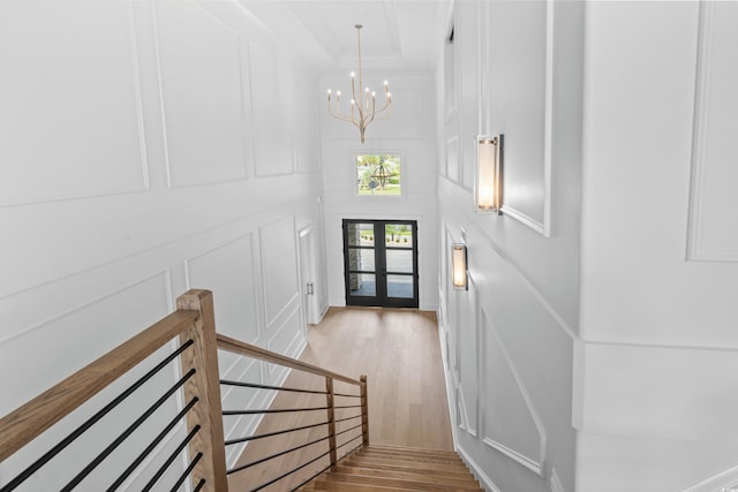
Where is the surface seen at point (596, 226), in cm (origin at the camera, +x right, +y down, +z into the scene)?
(57, -5, 118)

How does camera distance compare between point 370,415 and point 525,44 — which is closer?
point 525,44

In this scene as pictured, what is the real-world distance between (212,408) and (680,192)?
157cm

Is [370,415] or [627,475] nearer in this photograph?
[627,475]

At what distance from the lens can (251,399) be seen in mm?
5559

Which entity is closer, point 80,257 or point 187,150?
point 80,257

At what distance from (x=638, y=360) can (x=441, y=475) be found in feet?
9.64

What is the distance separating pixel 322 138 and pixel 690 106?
8.65 metres

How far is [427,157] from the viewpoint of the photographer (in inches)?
360

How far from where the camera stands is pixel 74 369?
108 inches

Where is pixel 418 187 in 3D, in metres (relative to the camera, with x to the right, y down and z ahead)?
(0.96, -1.15, 9.29)

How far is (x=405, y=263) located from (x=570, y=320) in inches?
333

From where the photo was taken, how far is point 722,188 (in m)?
1.10

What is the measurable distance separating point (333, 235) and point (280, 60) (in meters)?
3.87

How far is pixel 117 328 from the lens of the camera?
3139mm

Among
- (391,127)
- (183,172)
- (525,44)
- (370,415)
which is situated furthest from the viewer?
(391,127)

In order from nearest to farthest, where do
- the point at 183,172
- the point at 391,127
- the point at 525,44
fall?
the point at 525,44 → the point at 183,172 → the point at 391,127

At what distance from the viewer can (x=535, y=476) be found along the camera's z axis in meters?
1.89

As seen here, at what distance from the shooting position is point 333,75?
8953 millimetres

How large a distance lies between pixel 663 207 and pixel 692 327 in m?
0.31

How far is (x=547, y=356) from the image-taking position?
59.7 inches

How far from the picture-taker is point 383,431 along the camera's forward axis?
570cm

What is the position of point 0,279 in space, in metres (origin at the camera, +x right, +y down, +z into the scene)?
(-1.77, 0.16, 2.27)
